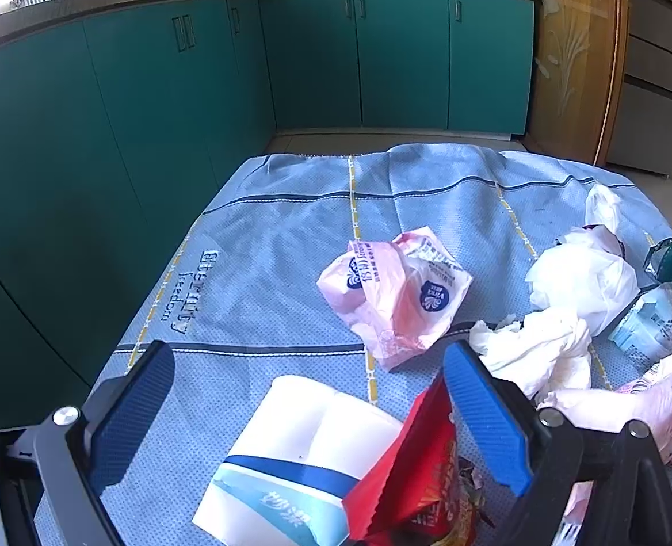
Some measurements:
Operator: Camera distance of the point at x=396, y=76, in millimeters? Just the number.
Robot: 1411
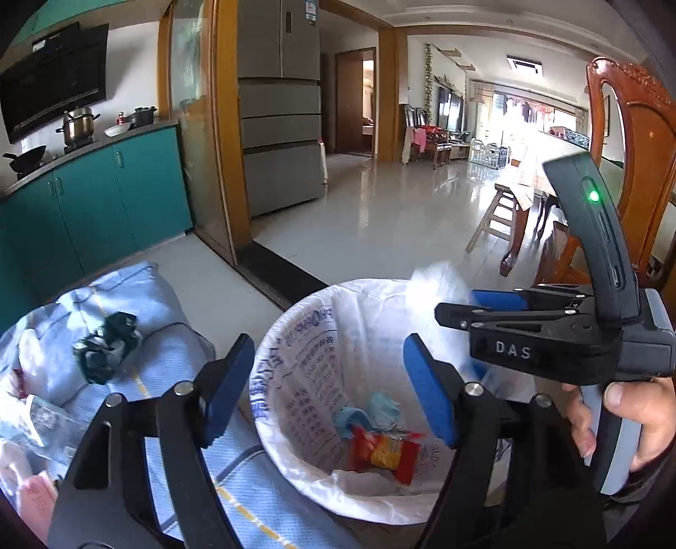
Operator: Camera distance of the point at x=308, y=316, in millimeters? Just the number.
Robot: 295
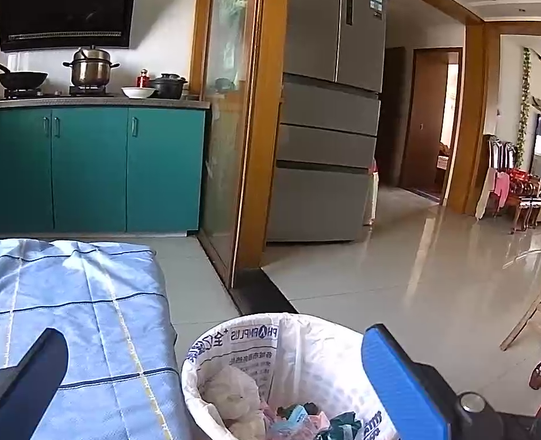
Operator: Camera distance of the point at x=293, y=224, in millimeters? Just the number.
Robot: 2094
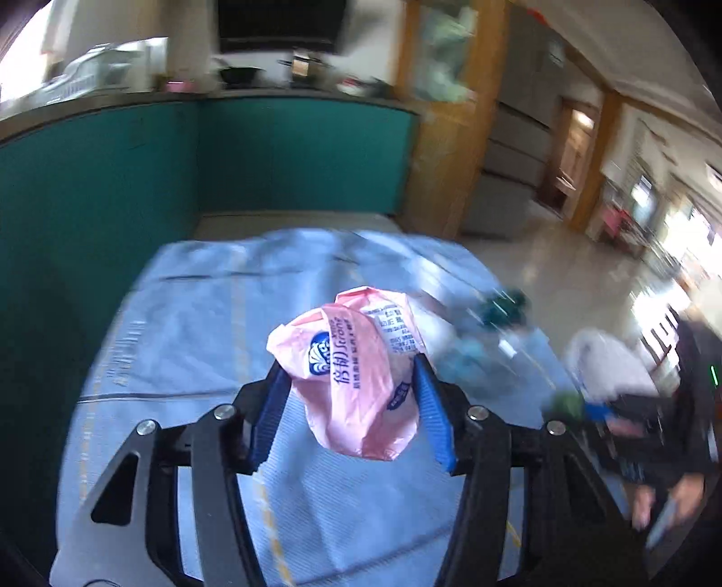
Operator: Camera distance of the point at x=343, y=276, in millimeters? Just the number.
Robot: 351
